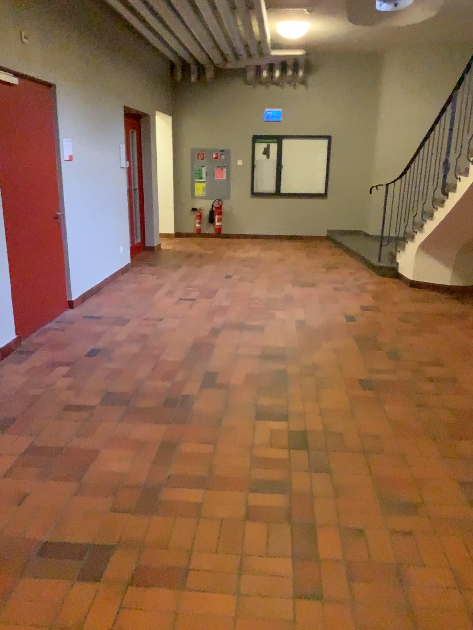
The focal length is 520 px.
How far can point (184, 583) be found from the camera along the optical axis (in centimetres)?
193

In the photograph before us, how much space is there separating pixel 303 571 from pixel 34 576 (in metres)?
1.01

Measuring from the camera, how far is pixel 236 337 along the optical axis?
15.2ft

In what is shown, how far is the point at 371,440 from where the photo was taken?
9.61ft

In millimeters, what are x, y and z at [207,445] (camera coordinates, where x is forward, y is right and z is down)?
(2877, -157, 757)

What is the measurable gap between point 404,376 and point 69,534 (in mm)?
2559

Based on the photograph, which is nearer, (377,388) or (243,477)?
(243,477)

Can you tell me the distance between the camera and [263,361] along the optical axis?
13.4 feet

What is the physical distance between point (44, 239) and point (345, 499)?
3.60 metres

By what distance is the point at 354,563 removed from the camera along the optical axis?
2035 millimetres

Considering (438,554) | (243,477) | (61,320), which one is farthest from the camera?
(61,320)

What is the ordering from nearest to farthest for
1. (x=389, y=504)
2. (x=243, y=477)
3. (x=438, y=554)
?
(x=438, y=554), (x=389, y=504), (x=243, y=477)

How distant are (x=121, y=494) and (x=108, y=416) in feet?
2.69

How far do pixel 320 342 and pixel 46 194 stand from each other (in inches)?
111

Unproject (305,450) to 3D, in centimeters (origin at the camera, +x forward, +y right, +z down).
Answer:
(283, 38, 77)

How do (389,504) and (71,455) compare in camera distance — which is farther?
(71,455)

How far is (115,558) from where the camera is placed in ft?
6.68

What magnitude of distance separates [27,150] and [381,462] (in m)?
3.68

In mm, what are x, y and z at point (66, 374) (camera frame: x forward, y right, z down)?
(3777, -1220, 477)

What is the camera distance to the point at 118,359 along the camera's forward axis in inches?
161

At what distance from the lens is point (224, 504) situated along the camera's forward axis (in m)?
2.38

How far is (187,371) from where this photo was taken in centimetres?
388
